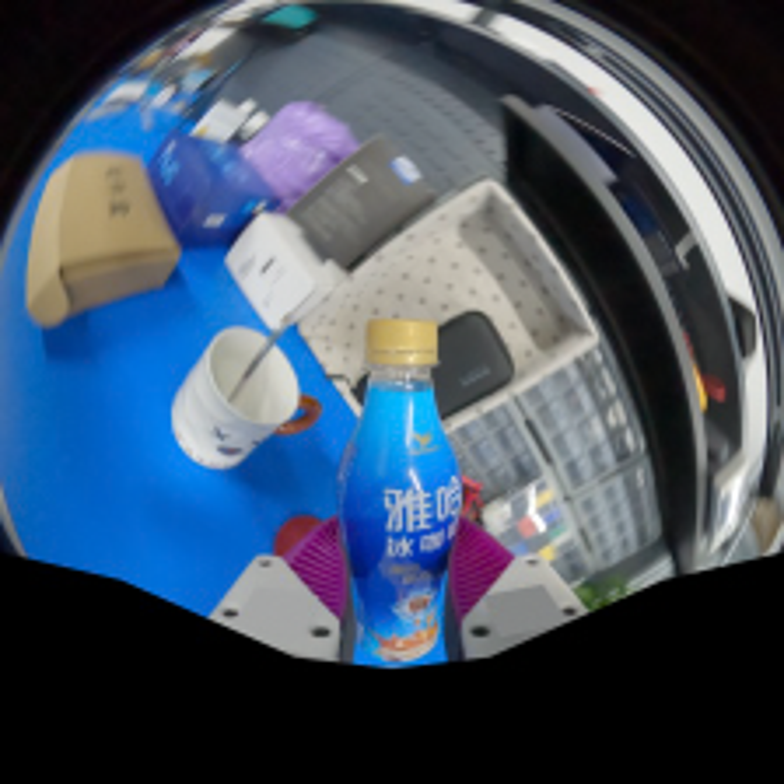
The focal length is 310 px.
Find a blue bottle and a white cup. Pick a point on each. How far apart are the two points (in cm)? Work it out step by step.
Blue bottle: pixel (400, 491), depth ~ 9.8 cm
White cup: pixel (215, 432), depth ~ 18.6 cm
Offset across the image ~ 12.7 cm
Depth offset = 18.6 - 9.8 = 8.8 cm
Distance = sqrt(offset across the image**2 + depth offset**2) = sqrt(12.7**2 + 8.8**2) = 15.5 cm
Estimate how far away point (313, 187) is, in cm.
37.1
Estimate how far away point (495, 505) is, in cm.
47.8
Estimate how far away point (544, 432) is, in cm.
47.5
